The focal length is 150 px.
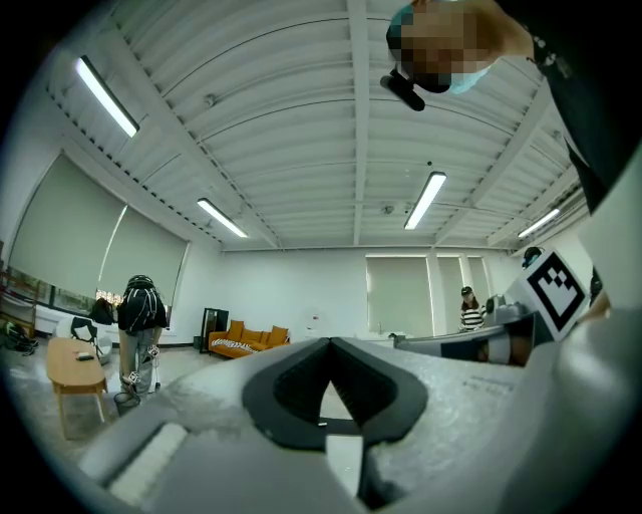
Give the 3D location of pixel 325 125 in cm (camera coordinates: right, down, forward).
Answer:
(0.2, -126.8, 113.8)

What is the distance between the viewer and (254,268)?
3.473 m

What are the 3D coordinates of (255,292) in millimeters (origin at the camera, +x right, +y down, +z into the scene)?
(-1609, 728, 3258)

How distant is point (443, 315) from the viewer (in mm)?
2565

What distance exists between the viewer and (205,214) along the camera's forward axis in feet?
7.999

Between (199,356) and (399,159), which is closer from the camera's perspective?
(399,159)

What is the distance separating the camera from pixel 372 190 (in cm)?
189.8

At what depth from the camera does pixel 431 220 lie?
2.373 meters

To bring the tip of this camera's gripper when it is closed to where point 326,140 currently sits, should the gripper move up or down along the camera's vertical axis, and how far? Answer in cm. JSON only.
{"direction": "up", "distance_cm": 126.9}

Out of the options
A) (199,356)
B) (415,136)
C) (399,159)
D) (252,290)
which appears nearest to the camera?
(415,136)

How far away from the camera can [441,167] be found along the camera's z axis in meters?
1.364

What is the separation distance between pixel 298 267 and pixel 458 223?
3288 mm

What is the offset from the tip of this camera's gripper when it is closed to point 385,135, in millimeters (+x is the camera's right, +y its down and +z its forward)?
(581, -1284, 1053)

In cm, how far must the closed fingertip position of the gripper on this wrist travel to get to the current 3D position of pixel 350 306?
296.7

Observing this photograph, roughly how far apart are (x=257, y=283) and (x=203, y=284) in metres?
1.421

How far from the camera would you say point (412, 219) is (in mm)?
1964

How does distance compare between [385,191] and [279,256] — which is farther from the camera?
[279,256]

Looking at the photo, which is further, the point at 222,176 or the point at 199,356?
the point at 199,356

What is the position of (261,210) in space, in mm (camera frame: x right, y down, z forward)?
(-1092, -868, 2397)

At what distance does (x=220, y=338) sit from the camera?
2563mm

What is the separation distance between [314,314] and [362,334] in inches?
39.08

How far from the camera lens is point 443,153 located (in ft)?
3.906

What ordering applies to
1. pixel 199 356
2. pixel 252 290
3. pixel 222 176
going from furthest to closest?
1. pixel 252 290
2. pixel 199 356
3. pixel 222 176

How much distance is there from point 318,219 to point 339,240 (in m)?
0.785

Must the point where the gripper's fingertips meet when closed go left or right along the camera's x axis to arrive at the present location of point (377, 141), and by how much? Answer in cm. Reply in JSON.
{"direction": "right", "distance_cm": 51.7}

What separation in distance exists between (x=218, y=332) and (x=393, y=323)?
3.606 metres

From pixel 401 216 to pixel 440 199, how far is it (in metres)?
0.694
